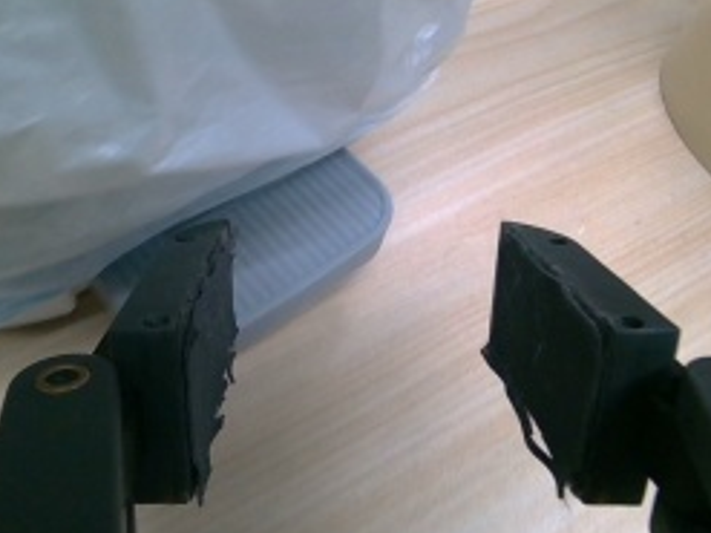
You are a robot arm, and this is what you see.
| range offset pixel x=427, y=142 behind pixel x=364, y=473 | 6.2 cm |
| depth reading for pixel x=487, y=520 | 14.2 cm |
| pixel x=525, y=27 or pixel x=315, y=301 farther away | pixel x=525, y=27 |
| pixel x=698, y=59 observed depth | 22.4 cm |
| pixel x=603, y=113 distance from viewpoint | 23.4 cm |
